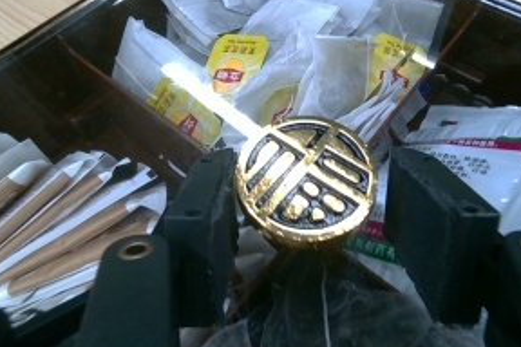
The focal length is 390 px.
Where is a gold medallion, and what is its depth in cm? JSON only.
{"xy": [306, 179], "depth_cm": 9.1}
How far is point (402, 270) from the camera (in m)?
0.122
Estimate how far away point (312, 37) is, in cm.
15.3
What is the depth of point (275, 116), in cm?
14.7
